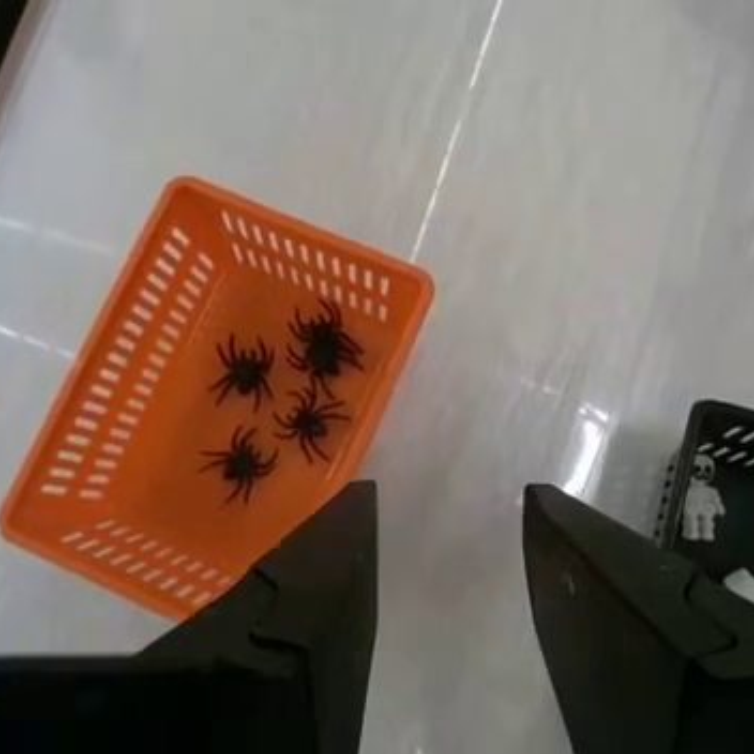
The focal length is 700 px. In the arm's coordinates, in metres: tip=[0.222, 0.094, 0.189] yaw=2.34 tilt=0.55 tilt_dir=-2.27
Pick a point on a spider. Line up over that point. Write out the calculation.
Spider: pixel (243, 463)
Where the gripper would land: (442, 526)
Gap right in the image: about -0.087 m
Gap up in the image: about 0.027 m
Image right, in the arm's axes = (cos(yaw), sin(yaw)) = (cos(2.34), sin(2.34)) = (-0.696, 0.718)
Image up, in the arm's axes = (-sin(yaw), cos(yaw)) = (-0.718, -0.696)
Move = gap right * image right + gap up * image up = -0.087 * (-0.696, 0.718) + 0.027 * (-0.718, -0.696) = (0.041, -0.081) m
Target = tip + move = (0.222, 0.094) + (0.041, -0.081) = (0.263, 0.013) m
Distance to move = sqrt(0.041^2 + (-0.081)^2) = 0.091 m
Already lined up (within 0.02 m)? 0.091 >= 0.02, so no
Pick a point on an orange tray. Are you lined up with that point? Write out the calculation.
Orange tray: pixel (118, 510)
Where the gripper would land: (442, 526)
Gap right in the image: about -0.140 m
Gap up in the image: about 0.006 m
Image right, in the arm's axes = (cos(yaw), sin(yaw)) = (cos(2.34), sin(2.34)) = (-0.696, 0.718)
Image up, in the arm's axes = (-sin(yaw), cos(yaw)) = (-0.718, -0.696)
Move = gap right * image right + gap up * image up = -0.140 * (-0.696, 0.718) + 0.006 * (-0.718, -0.696) = (0.093, -0.105) m
Target = tip + move = (0.222, 0.094) + (0.093, -0.105) = (0.315, -0.011) m
Distance to move = sqrt(0.093^2 + (-0.105)^2) = 0.140 m
Lined up (within 0.02 m)? 0.140 >= 0.02, so no
